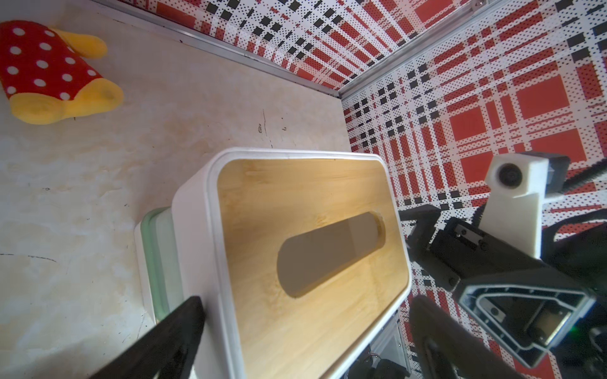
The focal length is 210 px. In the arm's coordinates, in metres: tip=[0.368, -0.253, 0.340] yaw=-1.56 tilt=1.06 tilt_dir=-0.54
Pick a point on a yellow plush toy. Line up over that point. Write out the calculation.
Yellow plush toy: pixel (53, 87)
Where the gripper would land: (285, 304)
Offset right in the image ≈ -0.158 m
Offset up in the image ≈ 0.202 m
Image right, in the arm's axes = (cos(yaw), sin(yaw)) = (cos(-1.56), sin(-1.56)) = (0.011, -1.000)
Image up, in the arm's axes = (-sin(yaw), cos(yaw)) = (1.000, 0.011)
Move = offset right · image right + offset up · image up = -0.158 · (0.011, -1.000) + 0.202 · (1.000, 0.011) = (0.200, 0.160) m
New position = tip + move = (0.368, -0.253) + (0.200, 0.160) = (0.568, -0.093) m
Length of the move = √(0.200² + 0.160²) = 0.256 m
Lined up before moving (within 0.02 m)? 0.256 ≥ 0.02, so no
